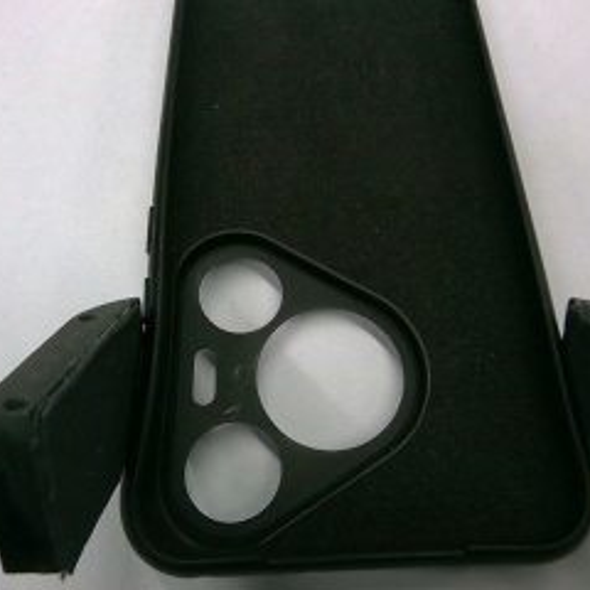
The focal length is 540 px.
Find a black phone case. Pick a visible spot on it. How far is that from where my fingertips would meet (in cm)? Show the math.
Where the fingertips would meet: at (348, 325), depth ≈ 11.2 cm
Black phone case: at (338, 173), depth ≈ 11.5 cm
Ahead = object depth - fingertip depth = 11.5 - 11.2 = 0.3 cm
Right of the fingertips ≈ -0.2 cm
Down from the fingertips ≈ -3.3 cm
Distance = √(ahead² + right² + down²) = √(0.3² + (-0.2)² + (-3.3)²) = 3.3 cm
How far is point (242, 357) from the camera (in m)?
0.097
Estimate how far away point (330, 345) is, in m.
0.098
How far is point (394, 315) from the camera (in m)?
0.098
